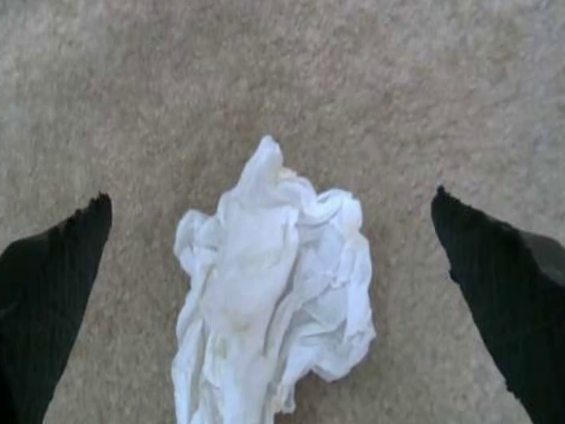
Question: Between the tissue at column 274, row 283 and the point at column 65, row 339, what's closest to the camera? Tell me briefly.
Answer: It's the point at column 65, row 339.

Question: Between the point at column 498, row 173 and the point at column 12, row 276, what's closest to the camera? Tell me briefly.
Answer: It's the point at column 12, row 276.

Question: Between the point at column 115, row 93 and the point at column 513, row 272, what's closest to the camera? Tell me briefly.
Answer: It's the point at column 513, row 272.

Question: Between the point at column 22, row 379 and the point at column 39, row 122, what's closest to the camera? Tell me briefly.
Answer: It's the point at column 22, row 379.

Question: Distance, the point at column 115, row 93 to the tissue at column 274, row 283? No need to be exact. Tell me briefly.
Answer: The distance is about 14cm.

